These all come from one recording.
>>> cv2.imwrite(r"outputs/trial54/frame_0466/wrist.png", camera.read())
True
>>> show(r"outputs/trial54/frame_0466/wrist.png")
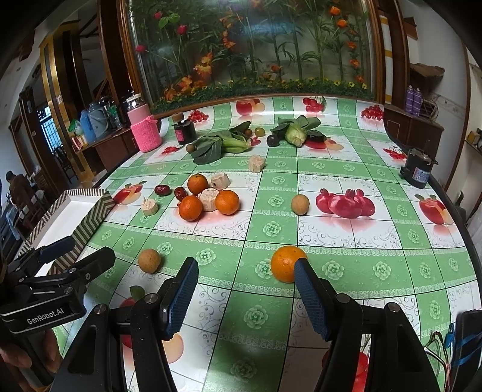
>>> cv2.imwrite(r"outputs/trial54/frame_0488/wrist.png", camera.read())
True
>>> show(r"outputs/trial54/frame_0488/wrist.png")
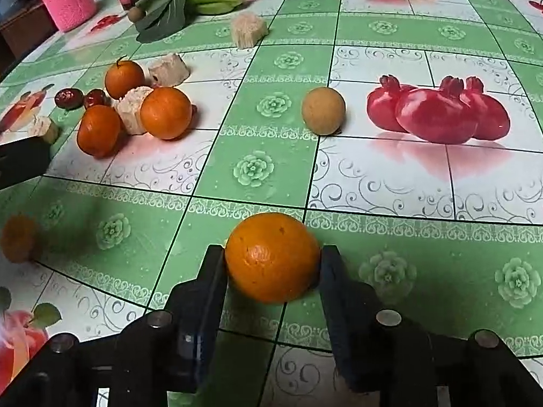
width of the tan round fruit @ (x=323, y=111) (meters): 0.023
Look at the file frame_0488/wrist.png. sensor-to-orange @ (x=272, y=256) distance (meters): 0.107
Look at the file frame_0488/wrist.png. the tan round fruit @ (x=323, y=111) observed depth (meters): 0.161
